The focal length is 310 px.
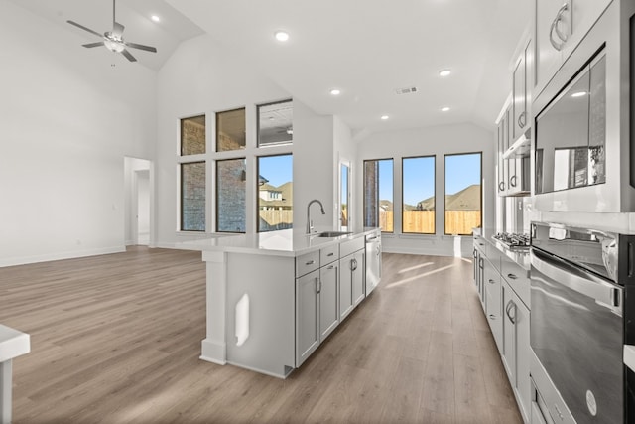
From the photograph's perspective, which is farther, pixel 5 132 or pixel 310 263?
pixel 5 132

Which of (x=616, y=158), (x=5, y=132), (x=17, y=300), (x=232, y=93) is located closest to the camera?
(x=616, y=158)

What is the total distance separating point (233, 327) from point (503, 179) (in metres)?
4.00

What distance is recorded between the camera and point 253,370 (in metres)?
2.14

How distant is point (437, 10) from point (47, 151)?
25.1 feet

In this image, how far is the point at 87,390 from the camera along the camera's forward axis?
6.27ft

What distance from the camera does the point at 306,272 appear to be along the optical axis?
2.15 metres

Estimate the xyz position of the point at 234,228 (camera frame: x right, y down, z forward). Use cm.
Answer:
(-217, 44, 805)

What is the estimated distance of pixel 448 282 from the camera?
15.4ft

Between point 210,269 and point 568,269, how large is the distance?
206 cm

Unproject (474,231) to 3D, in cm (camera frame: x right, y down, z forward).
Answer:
(207, 26, 406)

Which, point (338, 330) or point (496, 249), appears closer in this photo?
point (496, 249)

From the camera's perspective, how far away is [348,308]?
3.06m

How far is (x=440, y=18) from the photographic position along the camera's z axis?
126 inches

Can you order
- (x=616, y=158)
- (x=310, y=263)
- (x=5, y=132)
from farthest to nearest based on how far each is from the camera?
(x=5, y=132)
(x=310, y=263)
(x=616, y=158)

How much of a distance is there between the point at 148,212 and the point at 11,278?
5547mm

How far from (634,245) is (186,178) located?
9161mm

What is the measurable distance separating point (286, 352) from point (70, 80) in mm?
8069

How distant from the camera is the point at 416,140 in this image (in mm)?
7383

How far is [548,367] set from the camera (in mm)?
1057

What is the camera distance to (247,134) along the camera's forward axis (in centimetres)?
759

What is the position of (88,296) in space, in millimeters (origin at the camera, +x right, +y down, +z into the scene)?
(-2911, 1074, 3922)

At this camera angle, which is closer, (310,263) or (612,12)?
(612,12)
